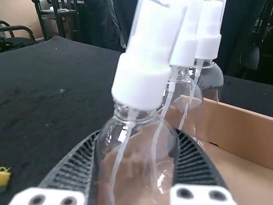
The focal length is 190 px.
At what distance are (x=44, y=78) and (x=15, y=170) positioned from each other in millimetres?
198

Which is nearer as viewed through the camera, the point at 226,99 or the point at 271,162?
the point at 271,162

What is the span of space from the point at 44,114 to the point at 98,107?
0.229 ft

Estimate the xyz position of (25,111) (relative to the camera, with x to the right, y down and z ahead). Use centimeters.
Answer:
(-14.8, 1.5, 26.5)

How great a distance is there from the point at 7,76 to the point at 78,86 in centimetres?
14.7

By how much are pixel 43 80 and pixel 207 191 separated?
32.8cm

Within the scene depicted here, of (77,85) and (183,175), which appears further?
(77,85)

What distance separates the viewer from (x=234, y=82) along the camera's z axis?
322 mm

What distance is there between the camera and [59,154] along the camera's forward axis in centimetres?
20.1

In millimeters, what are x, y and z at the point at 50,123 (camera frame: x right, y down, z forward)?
(-104, 28, 243)

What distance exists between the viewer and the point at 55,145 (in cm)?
21.2

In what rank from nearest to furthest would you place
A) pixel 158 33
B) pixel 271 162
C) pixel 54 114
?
pixel 158 33, pixel 271 162, pixel 54 114

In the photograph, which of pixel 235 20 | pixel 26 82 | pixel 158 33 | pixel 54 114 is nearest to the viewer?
pixel 158 33

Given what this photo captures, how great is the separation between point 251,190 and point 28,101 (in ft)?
0.969

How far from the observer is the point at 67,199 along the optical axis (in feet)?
0.247

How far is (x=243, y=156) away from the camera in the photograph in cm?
20.5

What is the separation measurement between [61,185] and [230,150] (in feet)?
0.618

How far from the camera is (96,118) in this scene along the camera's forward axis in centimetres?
24.9

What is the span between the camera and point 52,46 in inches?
19.45

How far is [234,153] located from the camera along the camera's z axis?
0.210m

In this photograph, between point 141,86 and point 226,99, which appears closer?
point 141,86

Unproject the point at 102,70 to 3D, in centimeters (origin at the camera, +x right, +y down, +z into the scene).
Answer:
(-5.9, -5.8, 37.1)

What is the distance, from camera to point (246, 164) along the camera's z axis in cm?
19.8
